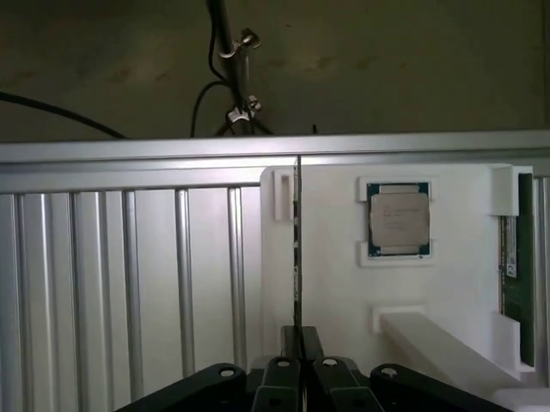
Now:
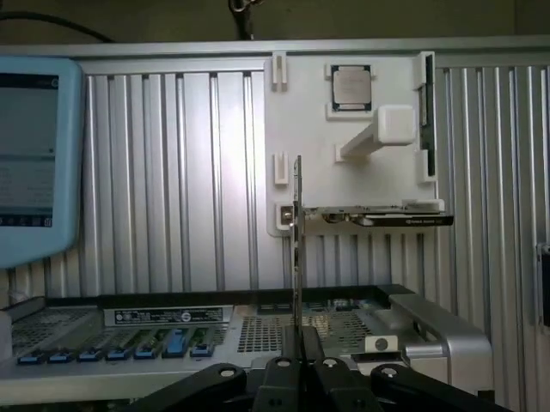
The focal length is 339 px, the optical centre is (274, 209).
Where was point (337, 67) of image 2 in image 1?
[376, 187]
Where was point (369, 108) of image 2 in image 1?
[425, 252]
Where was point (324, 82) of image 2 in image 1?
[355, 207]
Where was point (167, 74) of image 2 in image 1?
[108, 191]
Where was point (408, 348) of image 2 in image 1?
out of view
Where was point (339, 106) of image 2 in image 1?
[379, 249]
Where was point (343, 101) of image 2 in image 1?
[385, 243]
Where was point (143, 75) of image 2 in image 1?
[71, 192]
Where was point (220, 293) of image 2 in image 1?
out of view
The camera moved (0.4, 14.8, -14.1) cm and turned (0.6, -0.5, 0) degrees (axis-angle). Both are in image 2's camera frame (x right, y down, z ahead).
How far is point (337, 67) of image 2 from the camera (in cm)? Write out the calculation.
Same point in image 1: (376, 187)
Lens distortion: small
Corrected for the turn = (376, 187) rotated by (-0.6, 0.5, 0) degrees = (379, 191)
Parallax in y = 191 - 67 = 124 px
Pixels from centre = 191 - 209 = -18 px
Depth = (focal length * move down - pixels from centre * move ahead) / parallax = (339 * 14.8 - (-18) * (-14.1)) / 124 = (5017.2 - 253.8) / 124 = 4763.4 / 124 = 38.4 cm
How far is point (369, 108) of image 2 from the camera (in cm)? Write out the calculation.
Same point in image 1: (425, 252)
Lens distortion: small
Corrected for the turn = (425, 252) rotated by (-0.6, 0.5, 0) degrees = (429, 256)
Parallax in y = 256 - 108 = 148 px
Pixels from centre = 256 - 209 = 47 px
Depth = (focal length * move down - pixels from centre * move ahead) / parallax = (339 * 14.8 - 47 * (-14.1)) / 148 = (5017.2 - (-662.7)) / 148 = 5679.9 / 148 = 38.4 cm
